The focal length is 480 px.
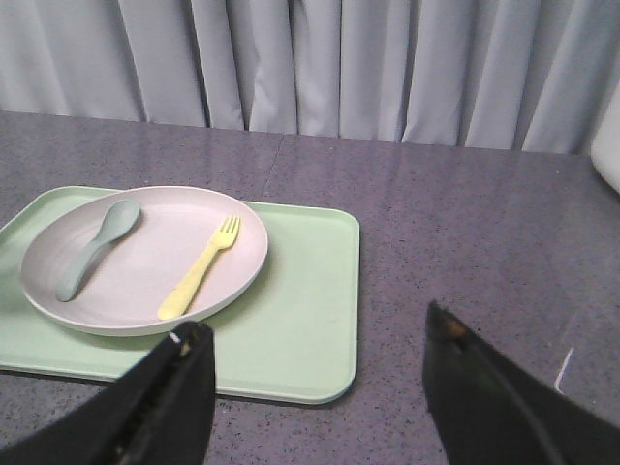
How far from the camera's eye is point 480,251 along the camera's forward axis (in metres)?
0.524

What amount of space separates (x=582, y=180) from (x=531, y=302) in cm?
31.1

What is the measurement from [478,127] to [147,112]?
0.532 meters

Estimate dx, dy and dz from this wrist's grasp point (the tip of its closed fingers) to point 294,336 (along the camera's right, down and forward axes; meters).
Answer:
(-0.013, 0.066, 0.289)

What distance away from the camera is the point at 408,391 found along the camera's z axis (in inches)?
14.43

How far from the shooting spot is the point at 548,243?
541 mm

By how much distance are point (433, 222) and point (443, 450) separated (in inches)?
11.64

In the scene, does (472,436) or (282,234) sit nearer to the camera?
(472,436)

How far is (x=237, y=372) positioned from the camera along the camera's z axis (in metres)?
0.373

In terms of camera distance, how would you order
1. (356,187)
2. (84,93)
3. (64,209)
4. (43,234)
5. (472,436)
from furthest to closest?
(84,93)
(356,187)
(64,209)
(43,234)
(472,436)

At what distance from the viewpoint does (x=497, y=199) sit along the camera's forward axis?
62.4 centimetres

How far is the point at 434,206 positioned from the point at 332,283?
0.688ft

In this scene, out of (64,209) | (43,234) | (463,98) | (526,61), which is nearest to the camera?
(43,234)

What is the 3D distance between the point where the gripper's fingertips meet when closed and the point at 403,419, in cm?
26.4

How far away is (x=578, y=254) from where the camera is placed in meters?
0.527

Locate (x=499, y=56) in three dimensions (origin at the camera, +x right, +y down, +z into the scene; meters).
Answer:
(0.270, -0.231, 0.676)

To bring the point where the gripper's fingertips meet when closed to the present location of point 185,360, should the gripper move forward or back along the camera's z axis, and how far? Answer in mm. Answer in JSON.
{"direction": "back", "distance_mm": 22}

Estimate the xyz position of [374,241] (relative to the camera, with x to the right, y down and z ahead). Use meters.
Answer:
(0.075, 0.023, 0.532)

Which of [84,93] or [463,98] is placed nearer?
[463,98]

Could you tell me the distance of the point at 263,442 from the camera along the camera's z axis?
1.077 feet

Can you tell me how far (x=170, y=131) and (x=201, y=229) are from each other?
30.4 centimetres

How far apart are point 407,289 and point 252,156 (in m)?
0.341

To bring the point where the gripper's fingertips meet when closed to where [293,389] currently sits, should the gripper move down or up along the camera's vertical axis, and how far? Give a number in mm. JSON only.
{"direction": "down", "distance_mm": 96}

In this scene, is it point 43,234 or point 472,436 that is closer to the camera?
point 472,436

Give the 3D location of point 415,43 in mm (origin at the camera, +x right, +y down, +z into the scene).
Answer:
(156, -256, 691)

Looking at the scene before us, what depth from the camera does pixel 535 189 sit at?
25.60 inches

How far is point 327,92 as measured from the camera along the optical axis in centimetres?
74.4
